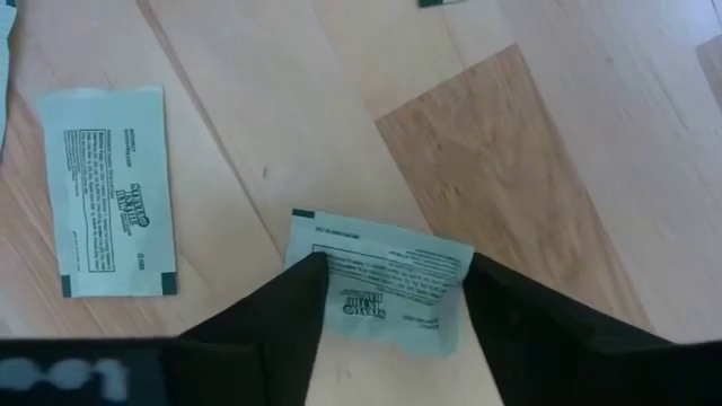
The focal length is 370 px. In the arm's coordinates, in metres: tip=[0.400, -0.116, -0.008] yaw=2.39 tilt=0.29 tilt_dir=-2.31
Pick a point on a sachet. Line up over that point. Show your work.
Sachet: pixel (452, 271)
Where the gripper would land: (396, 269)
Error right in the picture ≈ 0.016 m
Error up in the picture ≈ 0.001 m
Picture right, in the arm's axes = (cos(yaw), sin(yaw)) = (cos(2.39), sin(2.39)) = (-0.731, 0.683)
Picture up, in the arm's axes = (-sin(yaw), cos(yaw)) = (-0.683, -0.731)
Move = error right × picture right + error up × picture up = 0.016 × (-0.731, 0.683) + 0.001 × (-0.683, -0.731) = (-0.012, 0.010) m
New position = tip + move = (0.400, -0.116) + (-0.012, 0.010) = (0.388, -0.106) m
Distance to move = √((-0.012)² + 0.010²) = 0.016 m
Lined up to begin with (within 0.02 m)? 0.016 < 0.02, so yes
